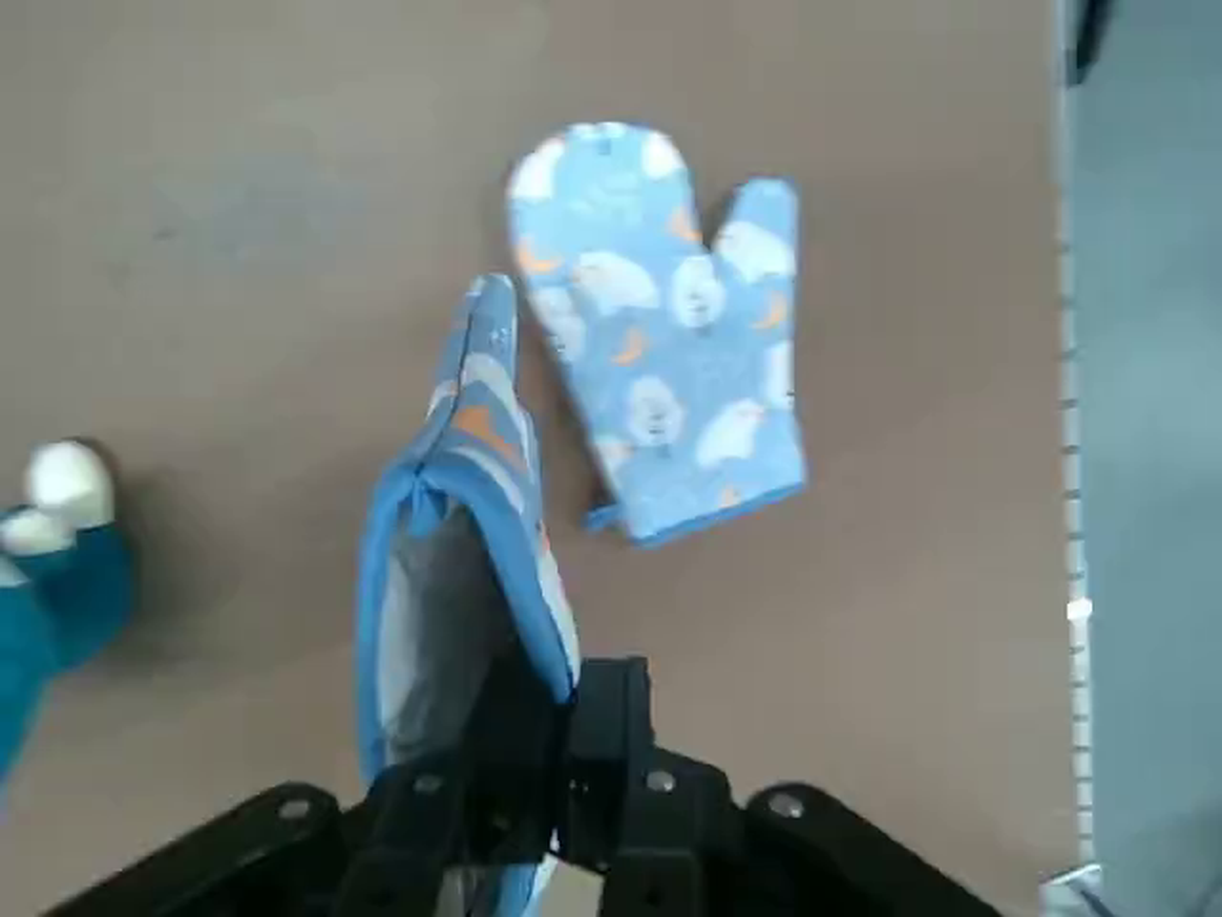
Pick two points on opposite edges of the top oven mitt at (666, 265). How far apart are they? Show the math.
Actual size ≈ 25.5 cm
Endpoints: (627, 126), (736, 512)
Apparent size = √((736 − 627)² + (512 − 126)²) = 401 px
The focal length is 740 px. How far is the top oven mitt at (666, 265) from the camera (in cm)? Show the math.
Distance from the camera = focal length × actual size / apparent size = 740 × 25.5 / 401 = 47.1 cm
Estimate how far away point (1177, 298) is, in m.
1.439
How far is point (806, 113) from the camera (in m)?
0.447
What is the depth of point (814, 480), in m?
0.531
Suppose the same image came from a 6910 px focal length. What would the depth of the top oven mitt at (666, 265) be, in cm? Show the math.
Distance from the camera = focal length × actual size / apparent size = 6910 × 25.5 / 401 = 439.4 cm
